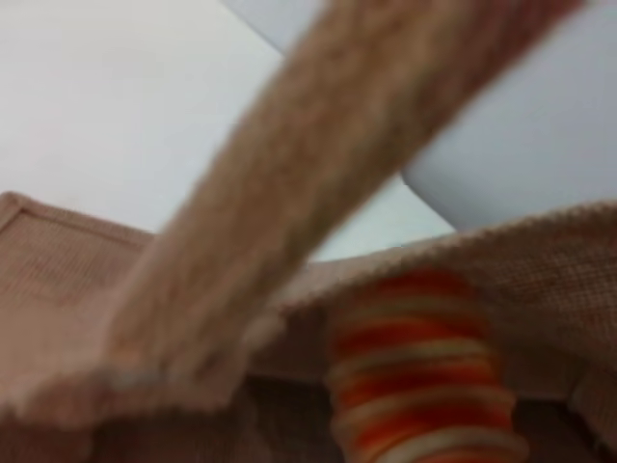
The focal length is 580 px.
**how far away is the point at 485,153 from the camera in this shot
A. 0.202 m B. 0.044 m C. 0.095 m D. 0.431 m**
D.

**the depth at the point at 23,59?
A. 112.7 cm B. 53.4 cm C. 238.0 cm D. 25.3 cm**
B.

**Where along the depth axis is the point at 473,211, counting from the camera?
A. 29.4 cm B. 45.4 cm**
B.

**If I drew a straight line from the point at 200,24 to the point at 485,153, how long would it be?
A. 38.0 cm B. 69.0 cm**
A.

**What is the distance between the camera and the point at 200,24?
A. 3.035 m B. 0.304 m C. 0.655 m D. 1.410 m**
C.

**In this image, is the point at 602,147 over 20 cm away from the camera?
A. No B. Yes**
B.

